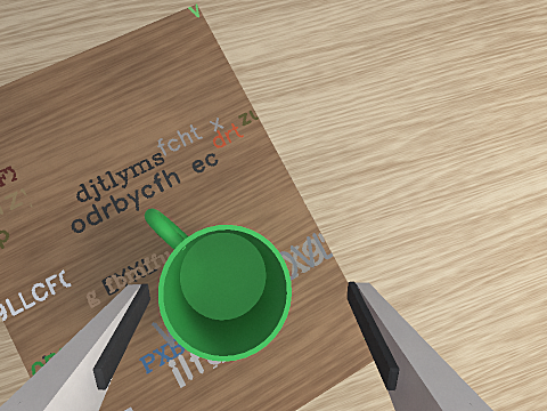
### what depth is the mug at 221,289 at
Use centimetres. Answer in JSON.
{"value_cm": 27}

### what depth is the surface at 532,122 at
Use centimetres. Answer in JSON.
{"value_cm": 35}

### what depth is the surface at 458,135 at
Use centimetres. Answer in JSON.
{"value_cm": 34}

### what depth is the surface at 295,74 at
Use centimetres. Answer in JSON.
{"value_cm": 31}

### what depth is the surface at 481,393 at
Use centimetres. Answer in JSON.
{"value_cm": 31}

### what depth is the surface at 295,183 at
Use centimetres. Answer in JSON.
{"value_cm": 30}

